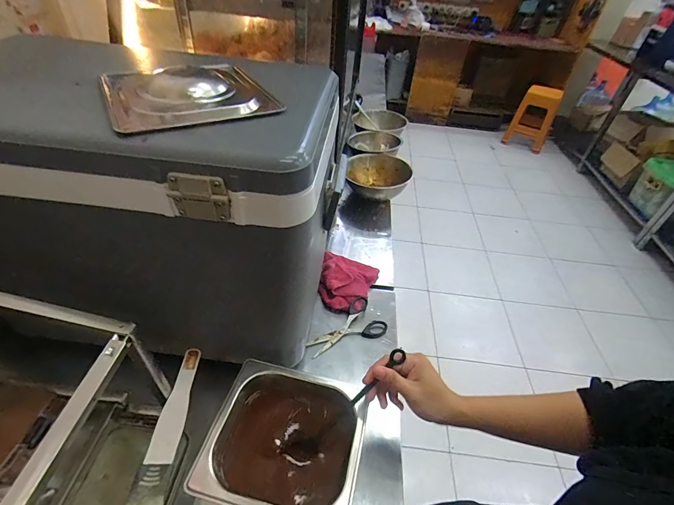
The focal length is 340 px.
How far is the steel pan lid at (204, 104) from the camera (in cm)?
37.9
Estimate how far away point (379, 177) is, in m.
0.944
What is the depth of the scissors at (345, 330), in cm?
63.5
